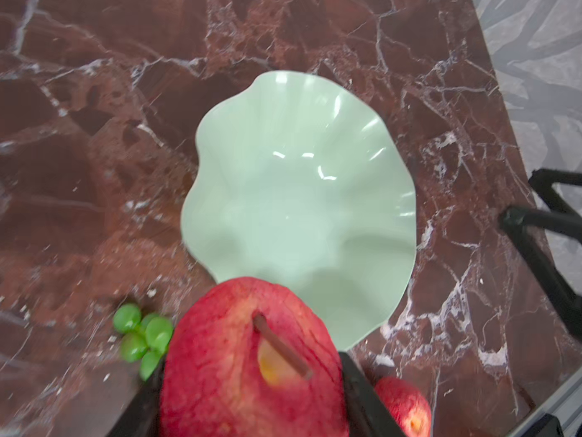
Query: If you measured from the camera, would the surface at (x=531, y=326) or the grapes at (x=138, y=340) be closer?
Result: The grapes at (x=138, y=340), it seems.
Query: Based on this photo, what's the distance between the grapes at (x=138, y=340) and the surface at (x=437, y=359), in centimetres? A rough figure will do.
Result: I'd say 35 centimetres.
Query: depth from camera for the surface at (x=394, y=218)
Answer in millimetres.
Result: It's about 305 millimetres away.
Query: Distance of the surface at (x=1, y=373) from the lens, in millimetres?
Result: Its depth is about 174 millimetres.
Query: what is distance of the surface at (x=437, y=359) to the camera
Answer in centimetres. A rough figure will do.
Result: Estimated at 37 centimetres.
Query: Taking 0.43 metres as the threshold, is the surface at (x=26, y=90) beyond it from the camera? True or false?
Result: false
